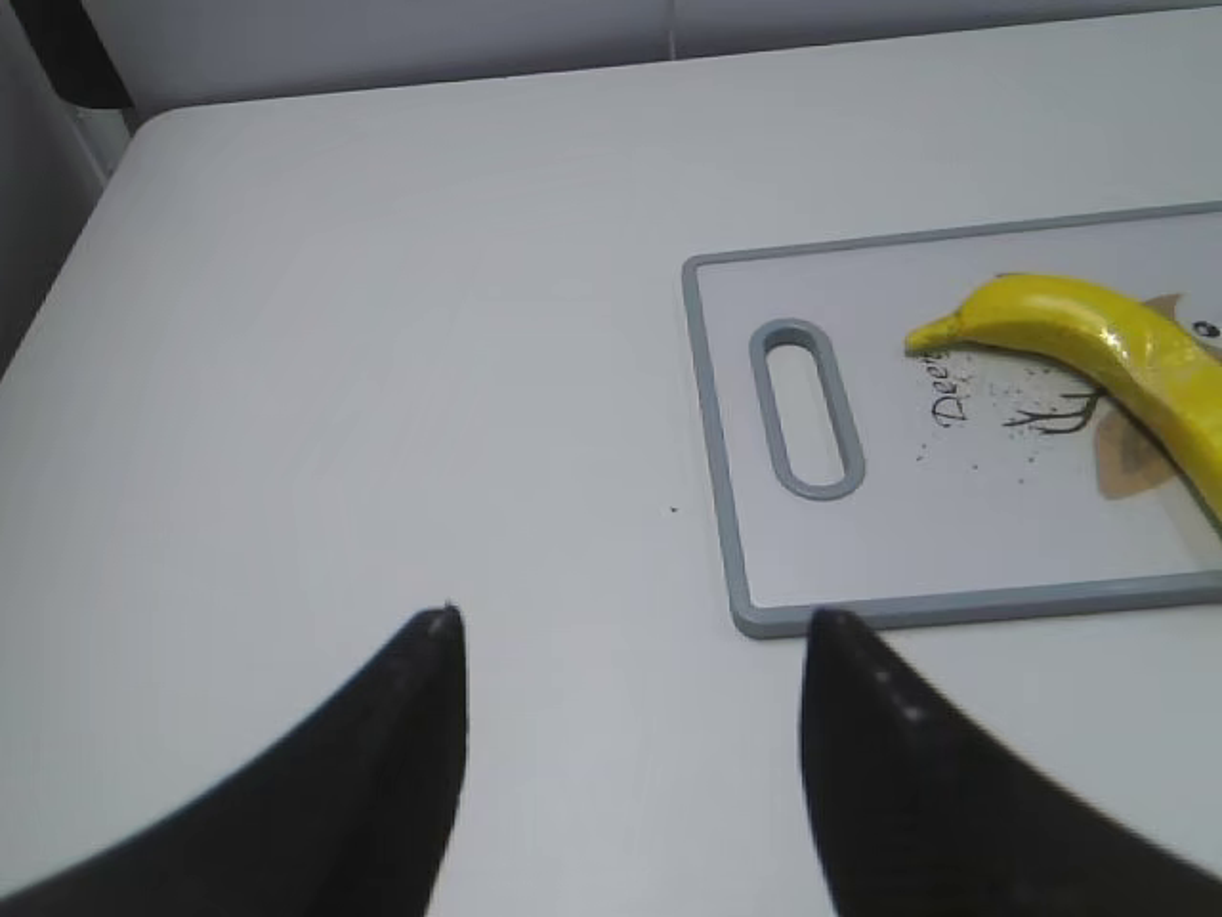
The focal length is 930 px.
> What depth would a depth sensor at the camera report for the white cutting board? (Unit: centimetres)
39.3 cm.
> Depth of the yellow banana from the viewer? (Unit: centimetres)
40.2 cm.
